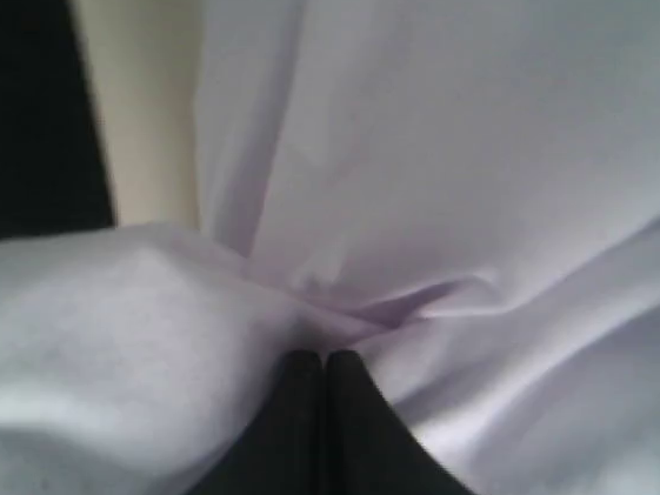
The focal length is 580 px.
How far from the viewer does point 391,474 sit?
0.075 metres

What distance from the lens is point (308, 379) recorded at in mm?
102

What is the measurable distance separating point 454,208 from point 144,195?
107 mm

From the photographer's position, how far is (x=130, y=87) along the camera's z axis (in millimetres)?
194

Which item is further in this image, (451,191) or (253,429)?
(451,191)

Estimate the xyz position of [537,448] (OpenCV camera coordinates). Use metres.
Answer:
(0.055, 0.053, 0.157)

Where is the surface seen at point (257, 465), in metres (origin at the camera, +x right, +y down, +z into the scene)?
(-0.010, 0.028, 0.077)

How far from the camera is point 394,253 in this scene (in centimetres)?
15.3

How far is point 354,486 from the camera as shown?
0.072 metres

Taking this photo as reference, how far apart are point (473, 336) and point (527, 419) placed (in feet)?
0.092

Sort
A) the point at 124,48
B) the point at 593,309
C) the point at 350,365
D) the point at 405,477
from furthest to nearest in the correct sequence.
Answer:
1. the point at 124,48
2. the point at 593,309
3. the point at 350,365
4. the point at 405,477

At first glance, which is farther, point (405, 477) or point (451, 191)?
point (451, 191)

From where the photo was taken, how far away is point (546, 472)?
0.510ft

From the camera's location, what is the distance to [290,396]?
0.096 metres

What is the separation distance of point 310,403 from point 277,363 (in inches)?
1.69

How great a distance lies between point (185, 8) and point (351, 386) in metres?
0.138

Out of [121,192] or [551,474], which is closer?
[551,474]

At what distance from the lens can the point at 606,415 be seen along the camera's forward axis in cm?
15.3

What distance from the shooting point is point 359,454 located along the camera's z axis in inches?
3.15

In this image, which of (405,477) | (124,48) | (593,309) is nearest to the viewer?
(405,477)

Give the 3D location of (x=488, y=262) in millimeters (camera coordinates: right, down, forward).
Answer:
(41, 4, 150)

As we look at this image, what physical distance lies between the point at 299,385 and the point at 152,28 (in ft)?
0.459
